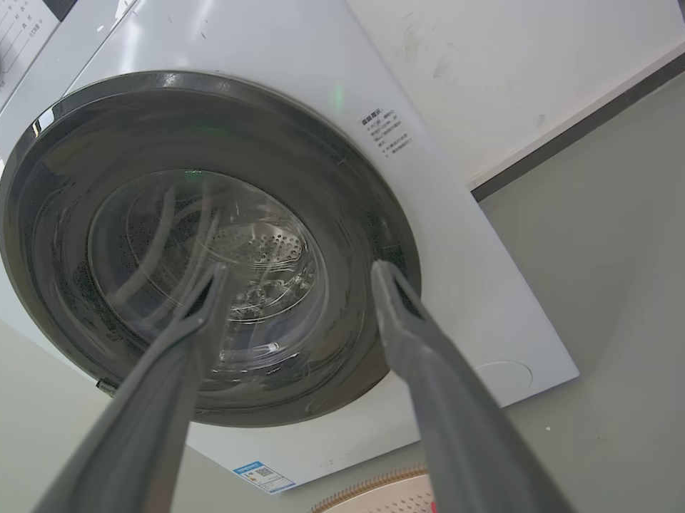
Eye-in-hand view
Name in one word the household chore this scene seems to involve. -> Laundry
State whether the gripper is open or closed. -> Open
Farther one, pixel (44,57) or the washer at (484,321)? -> Between pixel (44,57) and the washer at (484,321), the greater distance from the camera belongs to the washer at (484,321).
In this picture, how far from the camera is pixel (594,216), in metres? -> From the lens, pixel (594,216) is about 0.753 m away.
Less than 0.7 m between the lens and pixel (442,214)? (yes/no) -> Yes
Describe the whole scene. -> A white front-loading washing machine with a round, dark-rimmed glass door stands on a grey floor, seen at a tilt. Two grey gripper fingers reach in from the bottom of the view, and part of a pale basket with a tan rim shows at the lower edge. A metal drum with holes is visible through the door.
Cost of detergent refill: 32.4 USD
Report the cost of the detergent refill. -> The detergent refill costs 32.4 USD.
